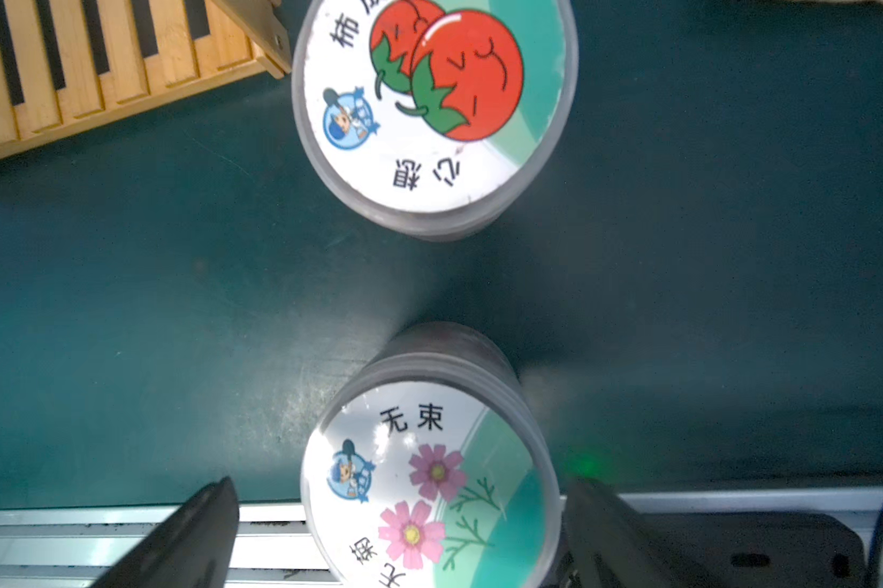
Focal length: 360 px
What's the forward offset of the lid @ 434,87 from the fingertips along the tool axis in cm? 6.1 cm.
